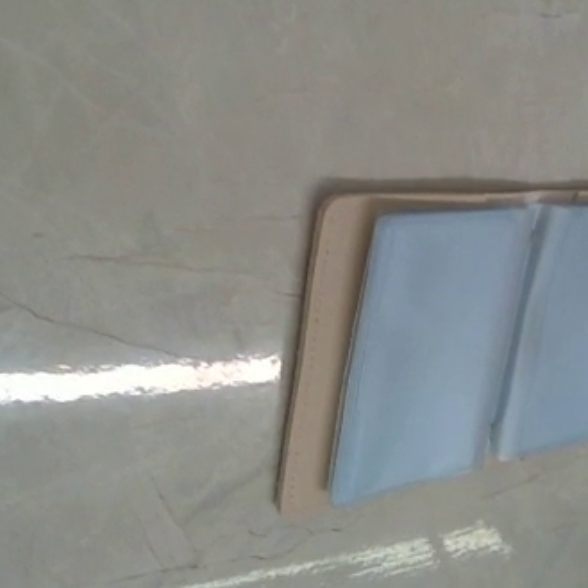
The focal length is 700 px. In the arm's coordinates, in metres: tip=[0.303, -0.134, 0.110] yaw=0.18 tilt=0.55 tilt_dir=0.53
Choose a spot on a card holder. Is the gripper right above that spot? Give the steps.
Card holder: at (445, 270)
Spot straight below the gripper: (117, 254)
Gap right in the image ≈ 0.098 m
Gap up in the image ≈ -0.021 m
Image right, in the arm's axes = (cos(yaw), sin(yaw)) = (cos(0.18), sin(0.18)) = (0.984, 0.179)
Image up, in the arm's axes = (-sin(yaw), cos(yaw)) = (-0.179, 0.984)
Move = gap right × image right + gap up × image up = 0.098 × (0.984, 0.179) + (-0.021) × (-0.179, 0.984) = (0.100, -0.003) m
Target = tip + move = (0.303, -0.134) + (0.100, -0.003) = (0.403, -0.137) m
Length of the move = √(0.100² + (-0.003)²) = 0.100 m
Lined up (within 0.02 m)? 0.100 ≥ 0.02, so no
